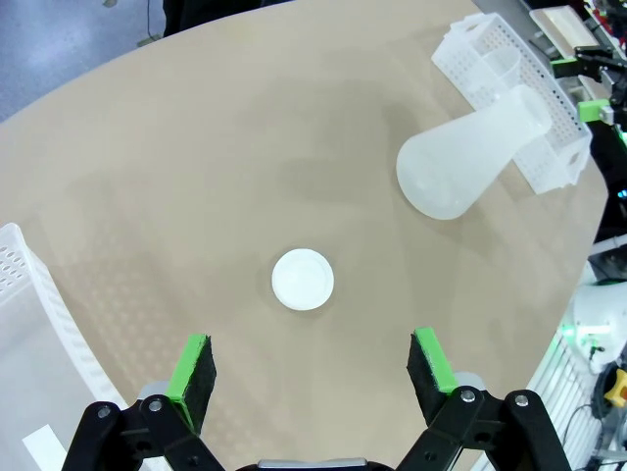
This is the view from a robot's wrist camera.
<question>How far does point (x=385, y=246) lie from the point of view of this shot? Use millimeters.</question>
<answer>About 349 mm</answer>
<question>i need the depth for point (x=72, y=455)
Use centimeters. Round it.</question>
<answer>About 7 cm</answer>
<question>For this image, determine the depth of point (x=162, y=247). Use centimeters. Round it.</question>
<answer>About 28 cm</answer>
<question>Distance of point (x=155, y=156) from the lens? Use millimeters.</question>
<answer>About 295 mm</answer>
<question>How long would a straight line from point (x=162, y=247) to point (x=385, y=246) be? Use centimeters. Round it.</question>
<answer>About 21 cm</answer>
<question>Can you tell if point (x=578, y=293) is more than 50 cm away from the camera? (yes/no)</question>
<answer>Yes</answer>
